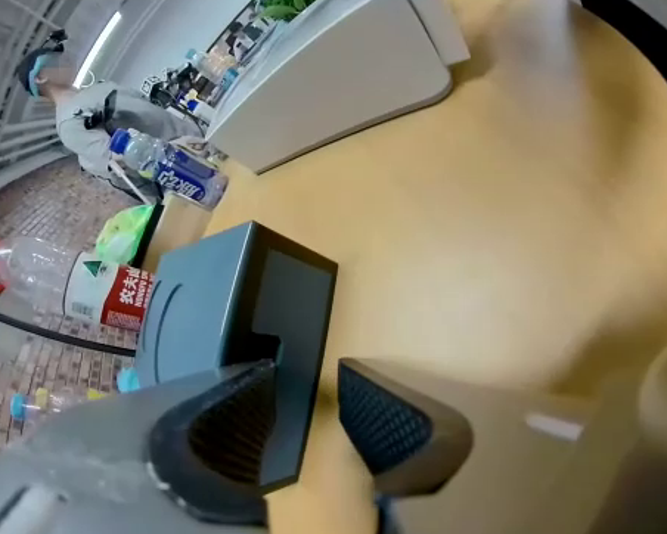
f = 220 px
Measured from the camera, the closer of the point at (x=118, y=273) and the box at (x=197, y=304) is the box at (x=197, y=304).
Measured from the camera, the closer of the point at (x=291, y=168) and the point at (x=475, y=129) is the point at (x=475, y=129).
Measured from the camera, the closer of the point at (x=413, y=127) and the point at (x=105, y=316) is the point at (x=413, y=127).
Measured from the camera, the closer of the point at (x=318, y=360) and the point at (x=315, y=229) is the point at (x=318, y=360).
